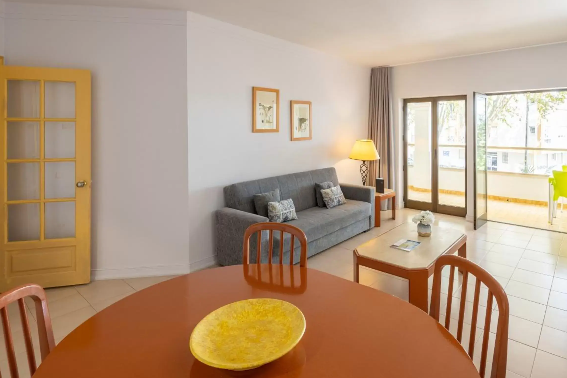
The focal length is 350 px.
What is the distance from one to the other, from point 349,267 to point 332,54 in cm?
335

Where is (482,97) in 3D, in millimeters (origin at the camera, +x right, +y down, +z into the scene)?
(3043, -1400, 5033)

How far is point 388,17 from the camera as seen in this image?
3550 millimetres

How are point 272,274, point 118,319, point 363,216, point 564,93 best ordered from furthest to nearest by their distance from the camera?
point 564,93, point 363,216, point 272,274, point 118,319

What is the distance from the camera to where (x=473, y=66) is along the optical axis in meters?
5.19

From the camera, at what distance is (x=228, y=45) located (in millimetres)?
3988

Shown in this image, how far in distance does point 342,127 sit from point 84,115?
3.75 meters

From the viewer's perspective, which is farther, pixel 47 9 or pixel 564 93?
pixel 564 93

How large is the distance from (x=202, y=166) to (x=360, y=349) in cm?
308

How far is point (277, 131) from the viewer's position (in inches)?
184

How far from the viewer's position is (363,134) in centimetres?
641

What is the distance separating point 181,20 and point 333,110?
2.77 metres

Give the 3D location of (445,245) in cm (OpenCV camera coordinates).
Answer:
(150, 51, 312)

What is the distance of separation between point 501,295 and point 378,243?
210cm

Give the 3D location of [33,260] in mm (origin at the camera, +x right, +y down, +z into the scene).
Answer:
(-2292, 653, 3529)

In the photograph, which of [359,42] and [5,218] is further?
[359,42]

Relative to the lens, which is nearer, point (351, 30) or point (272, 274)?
point (272, 274)

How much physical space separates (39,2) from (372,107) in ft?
16.1

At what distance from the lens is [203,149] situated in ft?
12.8

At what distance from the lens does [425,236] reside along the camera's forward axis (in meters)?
3.36

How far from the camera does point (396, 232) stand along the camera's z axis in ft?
11.6

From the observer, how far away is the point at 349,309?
1.38 meters

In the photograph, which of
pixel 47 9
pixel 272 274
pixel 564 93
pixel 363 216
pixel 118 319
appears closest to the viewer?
pixel 118 319
